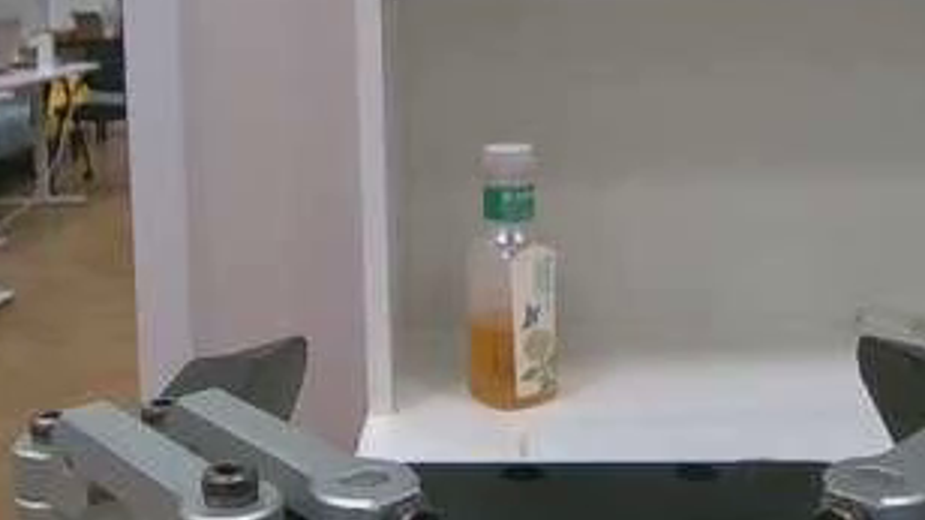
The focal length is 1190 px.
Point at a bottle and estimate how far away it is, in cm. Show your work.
Location: (509, 269)
Opposite edges: (513, 145), (513, 407)
Size in pixels = 407 - 145 = 262 px
True size ≈ 20.0 cm
Depth = focal length × true size / size in pixels = 1190 × 20.0 / 262 = 90.8 cm
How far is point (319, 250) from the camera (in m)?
1.139
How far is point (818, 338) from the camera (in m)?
1.078
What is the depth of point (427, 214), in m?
1.133
